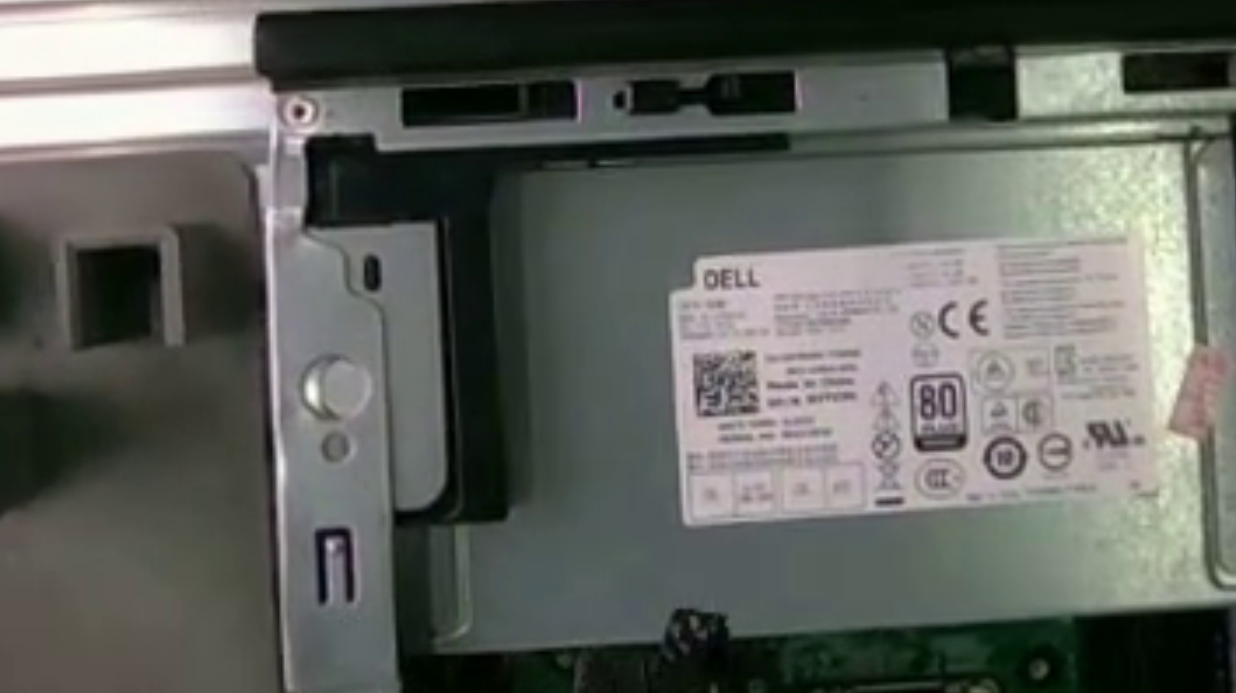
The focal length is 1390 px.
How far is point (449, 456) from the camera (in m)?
0.209
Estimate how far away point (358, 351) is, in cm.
20.6
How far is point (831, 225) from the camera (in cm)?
22.1
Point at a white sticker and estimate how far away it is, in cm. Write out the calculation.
Position in the image: (901, 376)
Opposite edges: (678, 394), (1146, 361)
Apparent span = √((1146 − 678)² + (394 − 361)²) = 469 px
Real span ≈ 7.6 cm
Distance = focal length × real span ÷ apparent span = 1390 × 7.6 ÷ 469 = 22.5 cm
